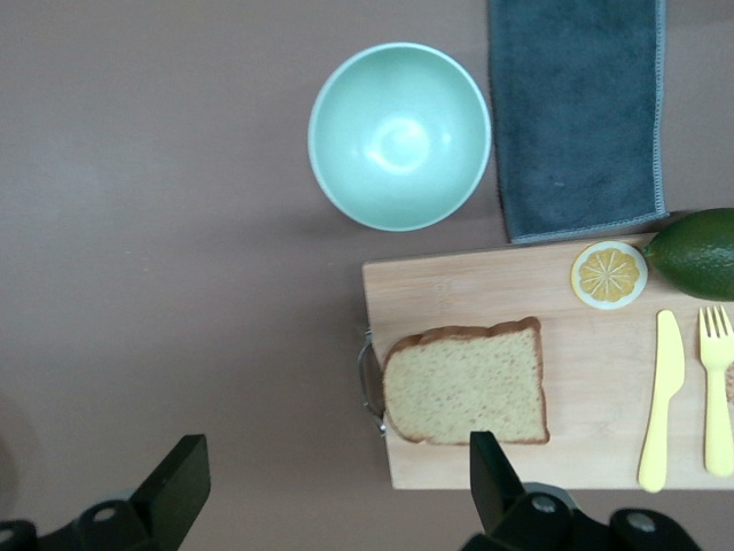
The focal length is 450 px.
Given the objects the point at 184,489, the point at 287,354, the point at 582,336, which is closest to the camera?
the point at 184,489

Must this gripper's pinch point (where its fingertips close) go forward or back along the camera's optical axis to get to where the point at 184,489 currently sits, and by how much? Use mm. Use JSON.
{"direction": "back", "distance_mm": 35}

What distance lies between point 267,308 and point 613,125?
33.9 centimetres

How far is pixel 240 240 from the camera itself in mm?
422

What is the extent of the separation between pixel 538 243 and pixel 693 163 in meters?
0.13

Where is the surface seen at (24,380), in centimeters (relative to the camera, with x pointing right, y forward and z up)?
(-39.9, 50.9, -11.9)

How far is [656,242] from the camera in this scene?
1.059ft

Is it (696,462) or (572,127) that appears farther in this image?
(696,462)

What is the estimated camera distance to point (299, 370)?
447 mm

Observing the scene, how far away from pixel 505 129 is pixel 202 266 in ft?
1.00

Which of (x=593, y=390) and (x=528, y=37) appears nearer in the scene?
(x=528, y=37)

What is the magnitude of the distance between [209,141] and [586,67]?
1.053ft

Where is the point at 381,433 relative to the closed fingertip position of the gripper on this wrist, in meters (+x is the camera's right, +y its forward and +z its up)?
(0.023, 0.284, -0.098)

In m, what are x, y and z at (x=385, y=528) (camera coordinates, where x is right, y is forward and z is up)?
(0.018, 0.478, -0.273)

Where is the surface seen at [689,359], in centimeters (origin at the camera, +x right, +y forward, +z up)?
(27.2, 37.4, -7.0)

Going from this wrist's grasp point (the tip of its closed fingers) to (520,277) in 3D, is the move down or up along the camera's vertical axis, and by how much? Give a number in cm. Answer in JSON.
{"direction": "up", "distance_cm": 6.0}

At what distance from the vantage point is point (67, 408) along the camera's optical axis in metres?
0.51

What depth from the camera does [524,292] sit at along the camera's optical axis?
38.3 centimetres

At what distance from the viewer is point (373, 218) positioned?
1.150ft

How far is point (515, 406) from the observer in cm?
39.4

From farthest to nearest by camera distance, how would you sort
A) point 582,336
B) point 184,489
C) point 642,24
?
point 582,336
point 642,24
point 184,489

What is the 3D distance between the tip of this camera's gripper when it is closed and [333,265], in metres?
0.26

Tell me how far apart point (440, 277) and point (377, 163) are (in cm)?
11.2

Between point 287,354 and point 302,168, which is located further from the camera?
point 287,354

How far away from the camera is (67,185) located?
0.44 metres

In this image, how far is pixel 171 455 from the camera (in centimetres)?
13.2

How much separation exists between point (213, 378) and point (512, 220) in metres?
0.34
